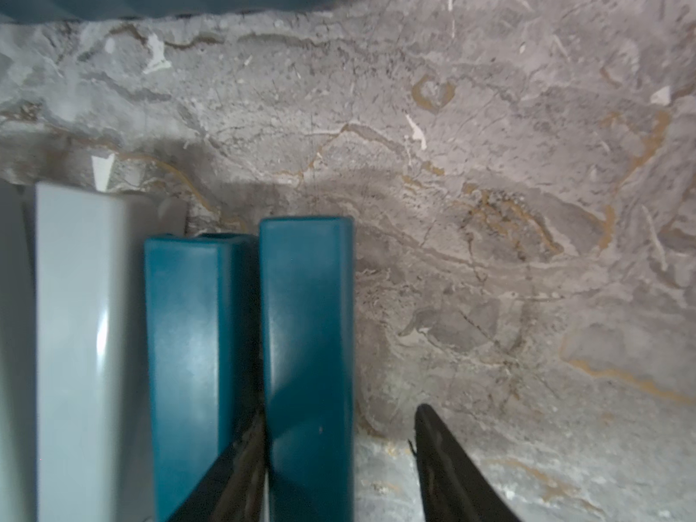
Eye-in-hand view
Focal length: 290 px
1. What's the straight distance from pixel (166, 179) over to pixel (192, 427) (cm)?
8.6
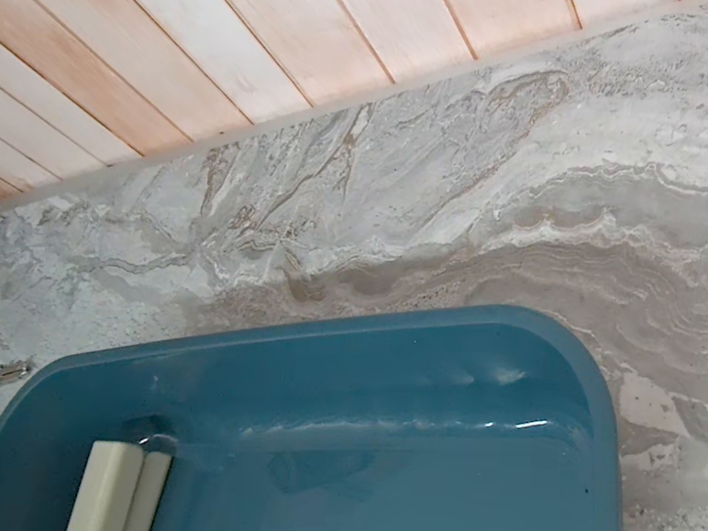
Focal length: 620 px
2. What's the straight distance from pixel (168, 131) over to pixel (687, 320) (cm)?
47.3
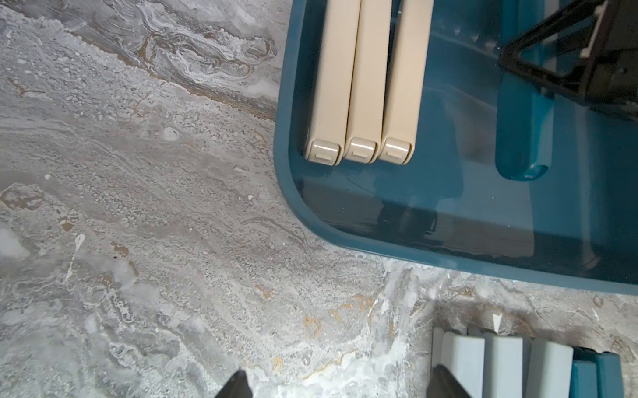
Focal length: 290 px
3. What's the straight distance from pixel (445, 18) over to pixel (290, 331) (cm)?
29.1
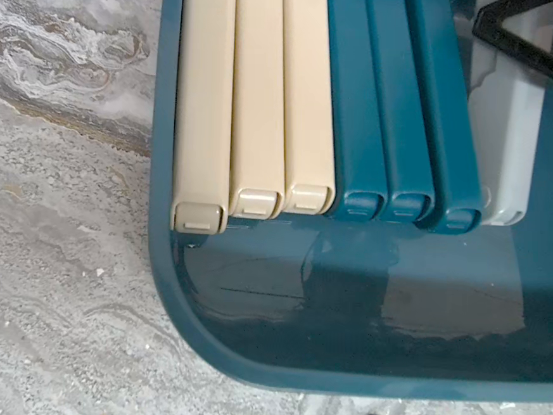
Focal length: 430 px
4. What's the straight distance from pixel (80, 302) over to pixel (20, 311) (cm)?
2.6
